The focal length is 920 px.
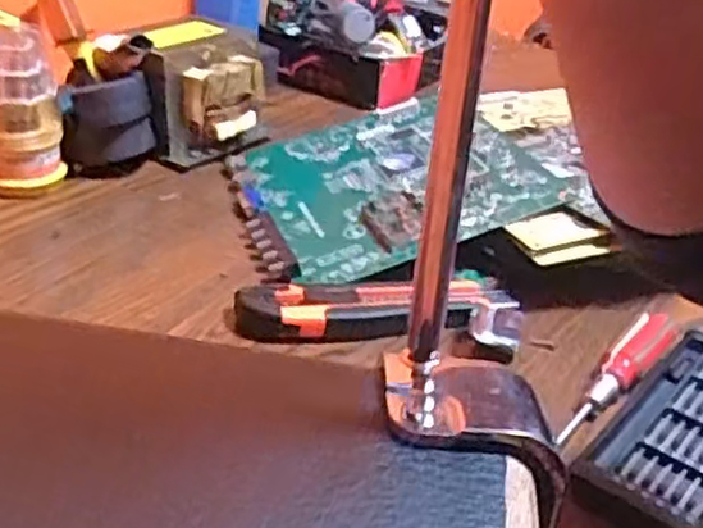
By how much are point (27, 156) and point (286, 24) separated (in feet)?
1.057

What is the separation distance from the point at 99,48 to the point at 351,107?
0.242 meters

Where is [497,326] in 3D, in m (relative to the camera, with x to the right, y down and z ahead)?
(0.083, 0.035, 0.519)

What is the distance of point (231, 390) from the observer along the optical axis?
13.7 cm

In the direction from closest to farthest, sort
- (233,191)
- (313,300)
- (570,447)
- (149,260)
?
1. (570,447)
2. (313,300)
3. (149,260)
4. (233,191)

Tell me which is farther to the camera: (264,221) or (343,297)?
(264,221)

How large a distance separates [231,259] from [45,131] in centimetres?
14.4

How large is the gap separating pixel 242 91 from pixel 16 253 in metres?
0.214

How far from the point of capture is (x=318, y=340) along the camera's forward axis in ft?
1.648

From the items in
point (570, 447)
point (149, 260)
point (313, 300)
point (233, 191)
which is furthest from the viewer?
point (233, 191)

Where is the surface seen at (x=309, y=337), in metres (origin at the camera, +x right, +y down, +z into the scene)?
(-0.022, 0.040, 0.501)

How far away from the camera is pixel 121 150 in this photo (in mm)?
649

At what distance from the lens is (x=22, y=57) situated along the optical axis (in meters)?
0.585

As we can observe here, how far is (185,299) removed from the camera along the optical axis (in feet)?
1.756

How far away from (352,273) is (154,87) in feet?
0.712

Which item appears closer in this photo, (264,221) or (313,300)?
(313,300)

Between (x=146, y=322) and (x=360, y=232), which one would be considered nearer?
(x=146, y=322)

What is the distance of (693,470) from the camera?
0.423m

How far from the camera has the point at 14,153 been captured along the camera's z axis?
0.598 meters

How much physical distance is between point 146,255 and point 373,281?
14.3 centimetres

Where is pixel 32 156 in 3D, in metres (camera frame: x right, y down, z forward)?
(-0.203, -0.069, 0.602)

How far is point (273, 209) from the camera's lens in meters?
0.618

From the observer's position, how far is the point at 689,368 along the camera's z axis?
19.28 inches
